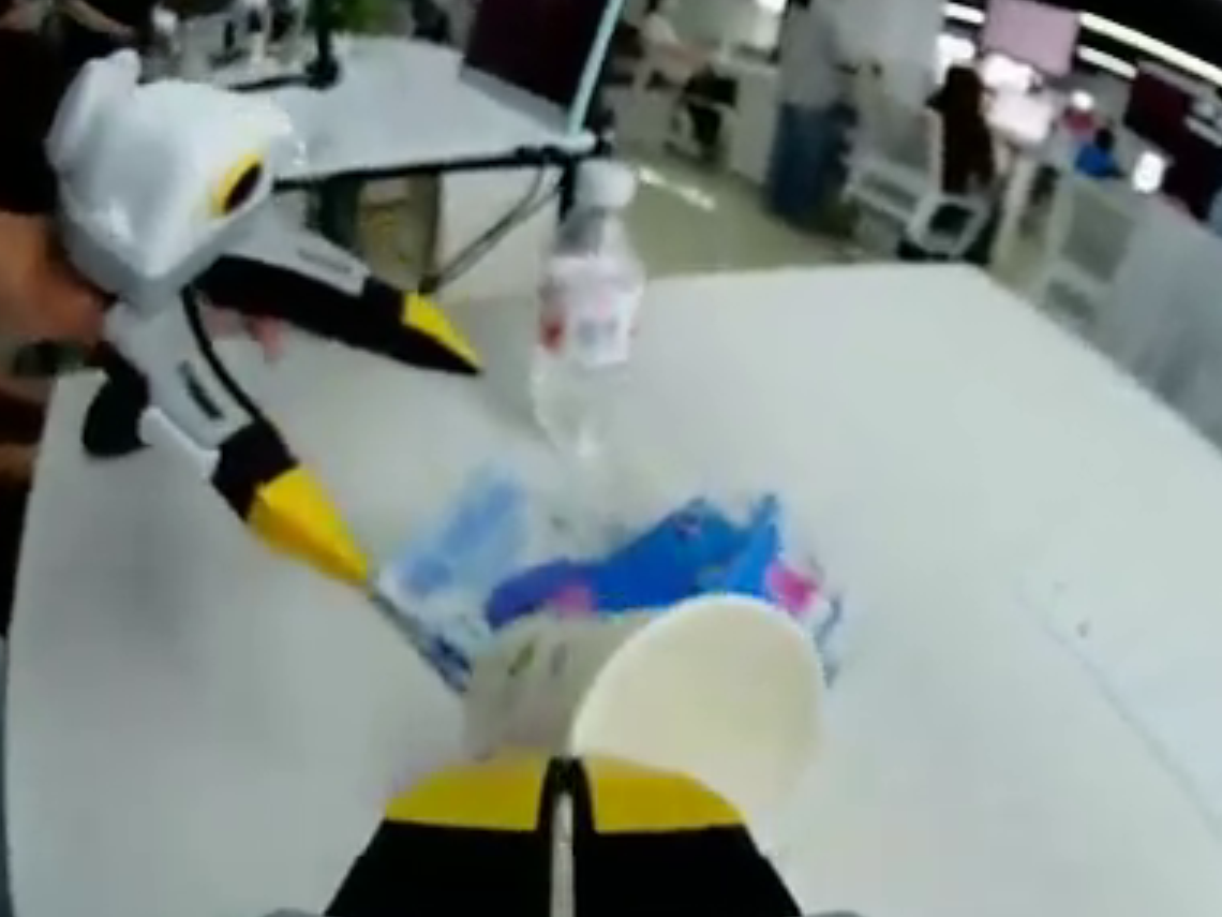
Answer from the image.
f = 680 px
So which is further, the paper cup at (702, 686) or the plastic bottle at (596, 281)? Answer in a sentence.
Of the paper cup at (702, 686) and the plastic bottle at (596, 281), the one farther from the camera is the plastic bottle.

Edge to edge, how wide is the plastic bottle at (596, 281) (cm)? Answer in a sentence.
A grasp on the plastic bottle at (596, 281) requires a jaw opening of about 5.6cm.

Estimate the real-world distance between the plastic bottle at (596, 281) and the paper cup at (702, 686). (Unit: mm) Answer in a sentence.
The real-world distance between the plastic bottle at (596, 281) and the paper cup at (702, 686) is approximately 279mm.

